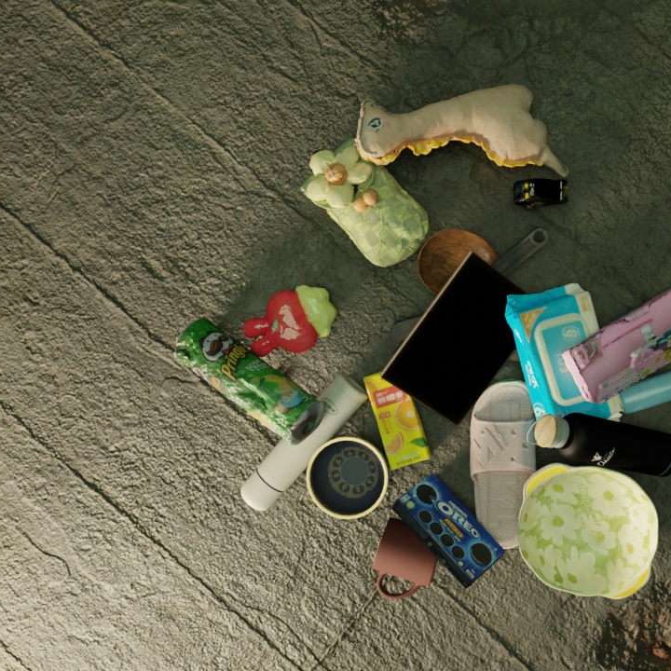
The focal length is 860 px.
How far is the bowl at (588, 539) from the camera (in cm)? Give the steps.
Opposite edges: (517, 531), (658, 531)
Physical size across the line of sight ≈ 19.2 cm
Apparent size = 658 − 517 = 141 px
Depth = focal length × physical size ÷ apparent size = 860 × 19.2 ÷ 141 = 117.1 cm
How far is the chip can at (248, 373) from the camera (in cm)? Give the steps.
Opposite edges: (183, 332), (313, 429)
Physical size across the line of sight ≈ 22.2 cm
Apparent size = √((313 − 183)² + (429 − 332)²) = 162 px
Depth = focal length × physical size ÷ apparent size = 860 × 22.2 ÷ 162 = 117.9 cm
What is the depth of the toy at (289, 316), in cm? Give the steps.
Opposite edges: (245, 321), (333, 320)
Physical size across the line of sight ≈ 12.4 cm
Apparent size = √((333 − 245)² + (321 − 320)²) = 88 px
Depth = focal length × physical size ÷ apparent size = 860 × 12.4 ÷ 88 = 121.2 cm
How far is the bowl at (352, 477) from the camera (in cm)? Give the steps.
Opposite edges: (345, 436), (345, 519)
Physical size across the line of sight ≈ 11.7 cm
Apparent size = 519 − 436 = 83 px
Depth = focal length × physical size ÷ apparent size = 860 × 11.7 ÷ 83 = 121.2 cm
